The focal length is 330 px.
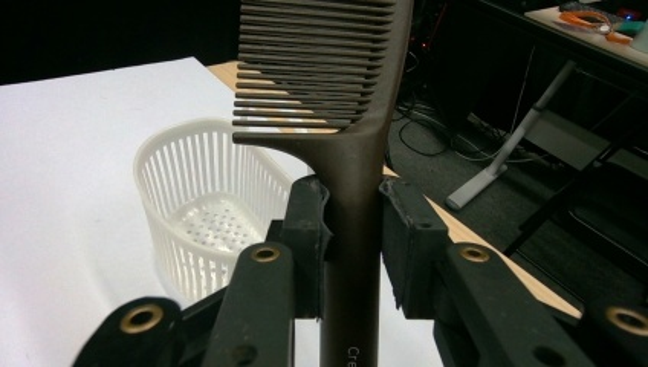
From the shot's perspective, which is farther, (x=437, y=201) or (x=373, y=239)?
(x=437, y=201)

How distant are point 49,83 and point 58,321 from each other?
1.082ft

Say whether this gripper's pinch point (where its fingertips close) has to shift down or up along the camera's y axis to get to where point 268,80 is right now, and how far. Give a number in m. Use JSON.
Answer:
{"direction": "up", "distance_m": 0.035}

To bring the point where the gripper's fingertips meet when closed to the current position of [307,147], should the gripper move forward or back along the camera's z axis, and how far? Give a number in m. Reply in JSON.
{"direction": "back", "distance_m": 0.023}

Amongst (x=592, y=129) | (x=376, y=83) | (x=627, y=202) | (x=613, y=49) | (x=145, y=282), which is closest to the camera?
(x=376, y=83)

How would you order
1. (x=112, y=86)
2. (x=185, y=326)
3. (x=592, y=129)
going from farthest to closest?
(x=592, y=129) > (x=112, y=86) > (x=185, y=326)

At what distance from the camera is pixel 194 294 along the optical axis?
23.6 cm

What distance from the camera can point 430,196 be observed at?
1391 millimetres

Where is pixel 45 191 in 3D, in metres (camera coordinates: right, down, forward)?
(-0.255, 0.008, 0.303)

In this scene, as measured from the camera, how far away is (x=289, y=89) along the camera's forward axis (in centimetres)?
9.0

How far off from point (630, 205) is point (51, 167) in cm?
120.6

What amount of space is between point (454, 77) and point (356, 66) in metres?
1.663

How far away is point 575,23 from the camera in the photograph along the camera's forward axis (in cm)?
92.2

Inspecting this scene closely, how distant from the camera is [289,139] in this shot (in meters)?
0.090

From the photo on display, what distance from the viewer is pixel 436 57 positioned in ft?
5.622

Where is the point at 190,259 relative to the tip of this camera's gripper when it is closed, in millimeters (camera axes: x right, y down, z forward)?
(-90, 40, 90)

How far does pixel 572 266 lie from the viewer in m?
1.235

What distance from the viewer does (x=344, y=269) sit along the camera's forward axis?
0.296 ft

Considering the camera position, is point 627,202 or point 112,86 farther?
point 627,202

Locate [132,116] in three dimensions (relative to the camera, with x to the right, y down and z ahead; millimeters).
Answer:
(-233, -80, 402)

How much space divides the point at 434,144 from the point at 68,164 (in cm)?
157.8

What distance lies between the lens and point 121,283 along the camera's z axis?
25.7cm

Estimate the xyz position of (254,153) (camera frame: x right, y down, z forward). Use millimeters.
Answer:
(-56, -24, 269)

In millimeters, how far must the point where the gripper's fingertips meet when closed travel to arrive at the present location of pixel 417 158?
1520

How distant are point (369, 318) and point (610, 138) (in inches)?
61.85

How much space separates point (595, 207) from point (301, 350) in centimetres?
93.0

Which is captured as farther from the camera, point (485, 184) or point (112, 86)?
point (485, 184)
